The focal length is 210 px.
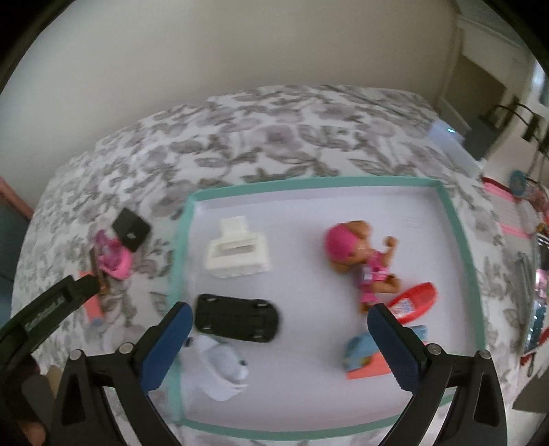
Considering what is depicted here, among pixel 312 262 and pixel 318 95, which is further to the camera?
pixel 318 95

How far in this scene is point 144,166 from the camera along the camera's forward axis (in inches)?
11.71

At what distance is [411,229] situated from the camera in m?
0.198

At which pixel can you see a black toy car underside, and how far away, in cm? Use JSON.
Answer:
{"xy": [236, 317], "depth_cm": 15.8}

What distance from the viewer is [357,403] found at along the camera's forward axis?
5.37 inches

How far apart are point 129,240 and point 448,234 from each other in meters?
0.382

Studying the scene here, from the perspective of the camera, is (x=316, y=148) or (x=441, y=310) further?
(x=316, y=148)

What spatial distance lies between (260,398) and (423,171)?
33.5 cm

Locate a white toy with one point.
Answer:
(223, 367)

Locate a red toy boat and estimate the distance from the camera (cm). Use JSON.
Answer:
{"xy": [413, 302], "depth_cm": 14.9}

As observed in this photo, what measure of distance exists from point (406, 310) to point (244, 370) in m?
0.150

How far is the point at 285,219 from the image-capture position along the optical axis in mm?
219

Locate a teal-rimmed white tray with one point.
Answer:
[463,257]

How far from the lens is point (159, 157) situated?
11.85 inches

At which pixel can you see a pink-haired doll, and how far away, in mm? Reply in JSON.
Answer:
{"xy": [360, 257], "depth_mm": 163}

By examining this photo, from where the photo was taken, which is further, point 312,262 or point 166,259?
point 166,259

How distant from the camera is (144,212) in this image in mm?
254

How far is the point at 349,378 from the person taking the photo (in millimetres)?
134

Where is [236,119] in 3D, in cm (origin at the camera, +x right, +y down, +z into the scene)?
(-7.1, -21.0, 31.5)

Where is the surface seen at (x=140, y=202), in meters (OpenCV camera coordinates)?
(-0.206, -0.059, 0.264)

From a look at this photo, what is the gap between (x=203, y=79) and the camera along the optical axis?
1.172 ft

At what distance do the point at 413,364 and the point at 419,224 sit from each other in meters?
0.190
